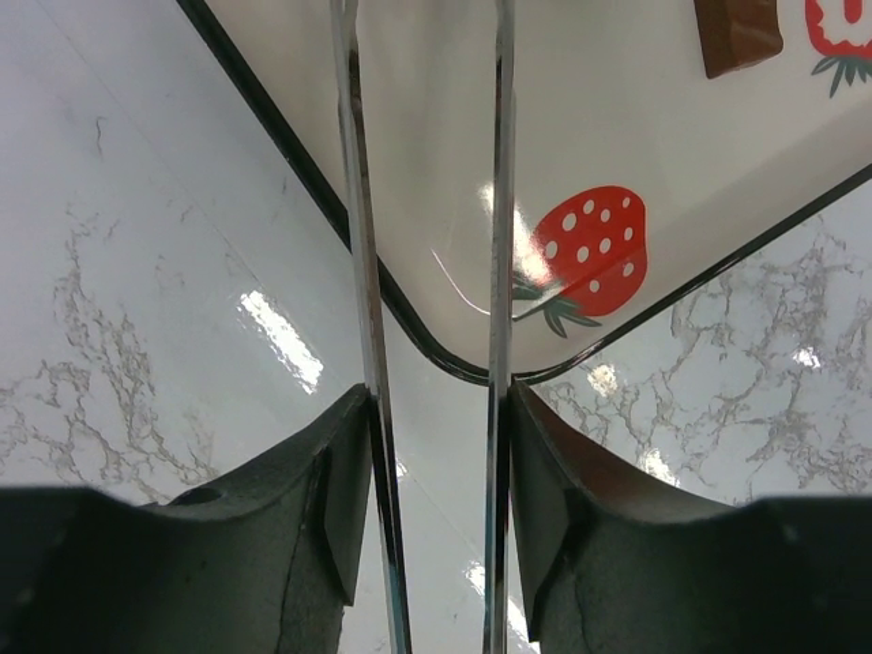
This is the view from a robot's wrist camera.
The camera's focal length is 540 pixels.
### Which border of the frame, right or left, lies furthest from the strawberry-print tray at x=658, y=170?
Left.

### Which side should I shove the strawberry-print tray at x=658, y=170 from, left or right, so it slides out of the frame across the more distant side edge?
Right.

